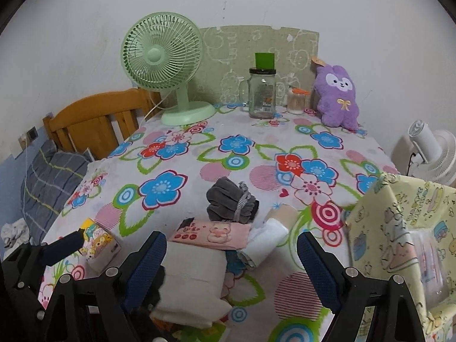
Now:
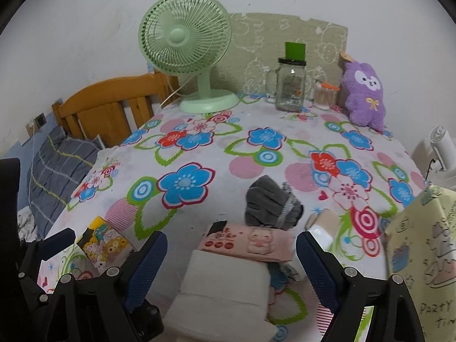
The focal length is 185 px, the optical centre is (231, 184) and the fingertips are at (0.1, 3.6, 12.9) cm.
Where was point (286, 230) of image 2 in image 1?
[244, 223]
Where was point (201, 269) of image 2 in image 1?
[170, 256]
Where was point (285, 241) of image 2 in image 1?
[241, 232]
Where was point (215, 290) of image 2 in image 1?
[177, 270]
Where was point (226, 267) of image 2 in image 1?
[189, 253]
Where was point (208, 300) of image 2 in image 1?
[171, 278]
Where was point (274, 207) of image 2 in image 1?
[230, 203]
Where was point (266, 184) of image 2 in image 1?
[223, 184]
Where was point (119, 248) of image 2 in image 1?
[105, 242]
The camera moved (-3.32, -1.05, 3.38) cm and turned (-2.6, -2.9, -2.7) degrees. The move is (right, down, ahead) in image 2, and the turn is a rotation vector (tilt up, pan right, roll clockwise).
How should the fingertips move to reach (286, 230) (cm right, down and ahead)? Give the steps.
Same point in image 1: (244, 223)
Lens distortion: too large to triangulate
Estimated depth ≈ 18.2 cm
Right of the camera ≈ 5.7 cm
Down from the camera ≈ 4.8 cm
Offset = (right, down, depth) − fingertips = (5.7, 4.8, 18.2) − (0.1, 3.6, 12.9) = (5.6, 1.2, 5.3) cm
Between the fingers? no
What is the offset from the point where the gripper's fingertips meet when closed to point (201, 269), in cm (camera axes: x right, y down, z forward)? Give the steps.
Same point in image 1: (170, 256)
Lens distortion: significant, but it mostly cancels in the depth
Corrected for the turn = (170, 256) rotated by (2.6, 2.9, 2.7) degrees = (178, 243)
Shift in y = 243 − 269 = -26 px
Pixels from centre = 243 − 184 = 59 px
Depth = (focal length × move down − pixels from centre × move ahead) / shift = (185 × (-1.05) − 59 × 3.38) / (-26) = (-194.25 − 199.42) / (-26) = -393.67 / (-26) = 15.1 cm
Right of the camera ≈ -2.6 cm
Down from the camera ≈ 7.6 cm
Offset = (right, down, depth) − fingertips = (-2.6, 7.6, 15.1) − (0.1, 3.6, 12.9) = (-2.7, 4.0, 2.2) cm
Between the fingers? no
